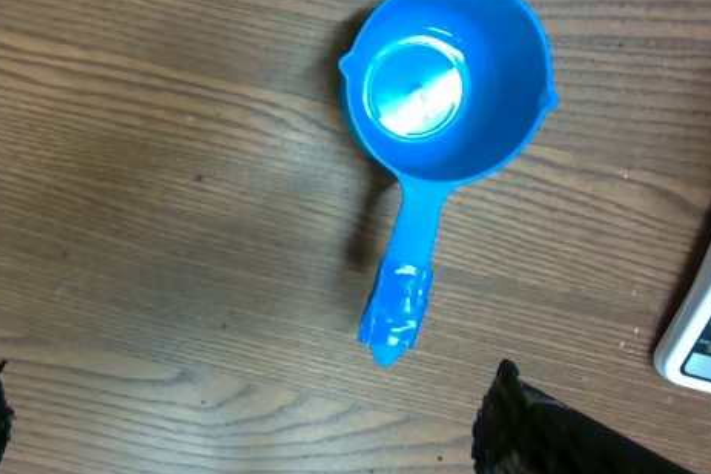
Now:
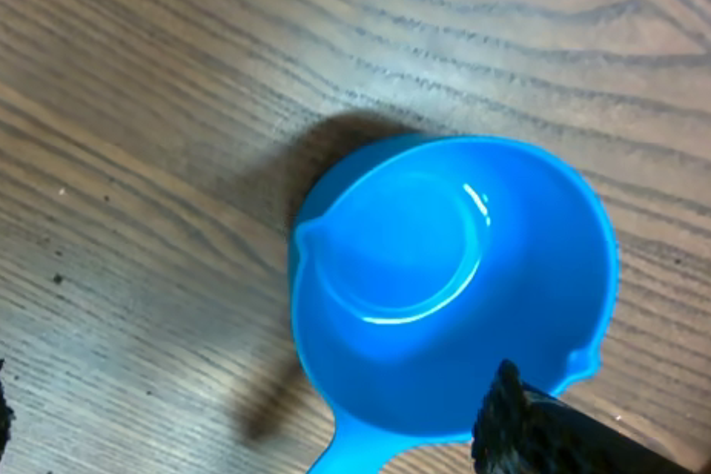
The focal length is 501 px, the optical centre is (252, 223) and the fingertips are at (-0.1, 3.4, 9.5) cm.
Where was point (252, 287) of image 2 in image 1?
[326, 147]
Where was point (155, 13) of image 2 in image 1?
out of view
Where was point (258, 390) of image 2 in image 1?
[351, 223]
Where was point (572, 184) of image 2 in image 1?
out of view
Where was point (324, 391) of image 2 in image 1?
[391, 166]
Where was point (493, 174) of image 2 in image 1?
[447, 10]
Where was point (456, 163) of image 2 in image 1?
[419, 11]
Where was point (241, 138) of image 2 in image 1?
[292, 51]
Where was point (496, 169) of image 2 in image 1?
[447, 5]
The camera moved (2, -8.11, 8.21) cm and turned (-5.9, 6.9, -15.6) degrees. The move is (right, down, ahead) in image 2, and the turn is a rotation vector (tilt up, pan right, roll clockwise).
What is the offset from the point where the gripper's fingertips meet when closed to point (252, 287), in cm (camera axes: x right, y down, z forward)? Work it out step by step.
In image 1: (326, 147)
Lens distortion: small
With the camera's turn undone = (326, 147) rotated by (5.9, -6.9, 15.6) degrees = (291, 110)
Disparity in y = 110 − 287 = -177 px
Pixels from centre = 110 − 223 = -113 px
Depth = (focal length × move down − pixels from centre × move ahead) ÷ disparity = (501 × (-8.11) − (-113) × 8.21) ÷ (-177) = (-4063.11 − (-927.73)) ÷ (-177) = -3135.38 ÷ (-177) = 17.7 cm
Right of the camera = (x − centre x) × depth ÷ focal length = (252 − 252) × 17.7 ÷ 501 = 0.0 cm
Down from the camera = (y − centre y) × depth ÷ focal length = (287 − 223) × 17.7 ÷ 501 = 2.3 cm
From the fingertips = (right, down, depth) − fingertips = (0.0, 2.3, 17.7) − (-0.1, 3.4, 9.5) = (0.1, -1.1, 8.2) cm
If I closed now, would that point be between the fingertips? no
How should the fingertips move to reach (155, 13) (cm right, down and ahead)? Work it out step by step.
In image 1: out of view, so can't triangulate
Depth by eye ≈ 15.2 cm
Right of the camera = (x − centre x) × depth ÷ focal length = (155 − 252) × 15.2 ÷ 501 = -2.9 cm
Down from the camera = (y − centre y) × depth ÷ focal length = (13 − 223) × 15.2 ÷ 501 = -6.4 cm
From the fingertips = (right, down, depth) − fingertips = (-2.9, -6.4, 15.2) − (-0.1, 3.4, 9.5) = (-2.8, -9.8, 5.7) cm
If I closed now, would that point be between the fingertips? no
